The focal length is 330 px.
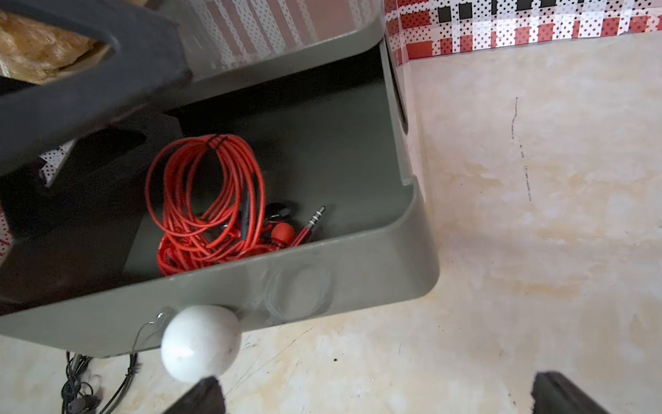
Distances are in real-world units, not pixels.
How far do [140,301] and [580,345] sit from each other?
28.3 cm

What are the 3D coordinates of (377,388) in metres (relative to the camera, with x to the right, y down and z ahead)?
(0.040, 0.140, 0.266)

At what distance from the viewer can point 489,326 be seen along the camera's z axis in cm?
25.5

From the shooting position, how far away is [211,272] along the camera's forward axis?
0.125 m

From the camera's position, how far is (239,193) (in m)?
0.192

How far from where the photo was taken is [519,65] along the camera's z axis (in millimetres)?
406

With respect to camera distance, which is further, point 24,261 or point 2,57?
point 2,57

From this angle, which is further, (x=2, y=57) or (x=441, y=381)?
(x=2, y=57)

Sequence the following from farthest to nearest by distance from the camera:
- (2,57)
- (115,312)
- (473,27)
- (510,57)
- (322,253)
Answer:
(473,27)
(510,57)
(2,57)
(115,312)
(322,253)

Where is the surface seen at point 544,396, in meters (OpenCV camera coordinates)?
(0.058, 0.048, 0.081)

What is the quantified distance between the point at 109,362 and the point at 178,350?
13.24 inches

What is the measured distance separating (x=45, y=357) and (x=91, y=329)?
37.1 cm

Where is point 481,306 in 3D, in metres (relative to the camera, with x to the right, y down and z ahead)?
(0.131, 0.080, 0.266)

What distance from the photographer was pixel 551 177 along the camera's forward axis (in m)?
0.304

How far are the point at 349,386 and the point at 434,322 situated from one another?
0.088 m

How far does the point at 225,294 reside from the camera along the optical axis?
13.7cm

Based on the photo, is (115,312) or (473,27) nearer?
(115,312)

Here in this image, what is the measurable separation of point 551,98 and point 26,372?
68.4 centimetres

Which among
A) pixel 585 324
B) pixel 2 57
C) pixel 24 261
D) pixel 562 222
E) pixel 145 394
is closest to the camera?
pixel 24 261

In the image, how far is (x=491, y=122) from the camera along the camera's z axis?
371 mm

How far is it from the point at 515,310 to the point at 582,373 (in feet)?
0.194

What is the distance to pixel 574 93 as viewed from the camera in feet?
1.145

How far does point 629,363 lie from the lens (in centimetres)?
20.5
